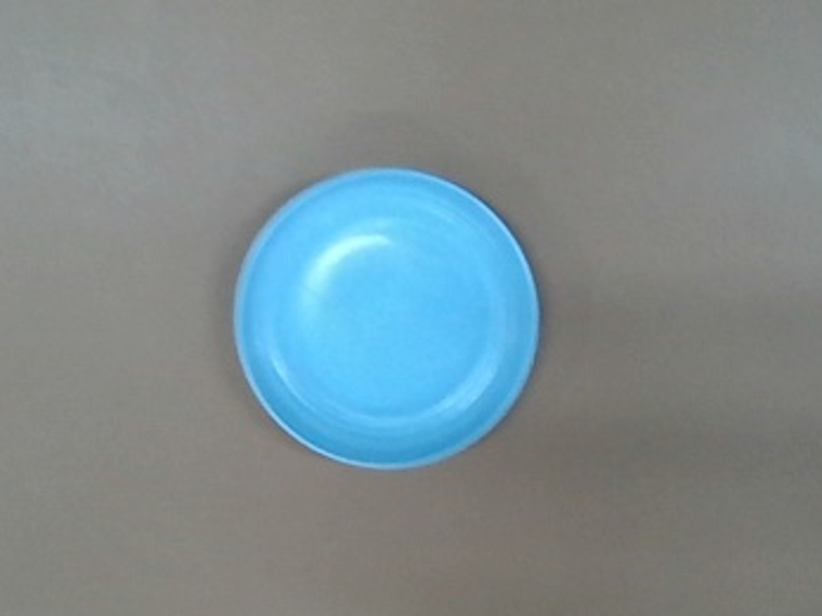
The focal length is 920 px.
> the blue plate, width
approx. 202 millimeters
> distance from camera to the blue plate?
approx. 626 millimeters
